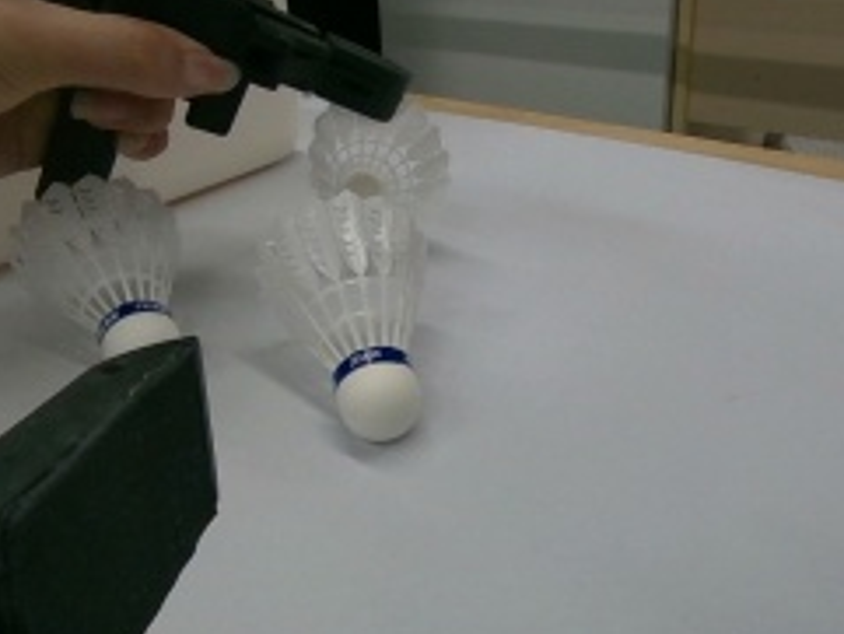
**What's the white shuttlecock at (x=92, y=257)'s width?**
The real-world width of the white shuttlecock at (x=92, y=257) is close to 2.3 inches.

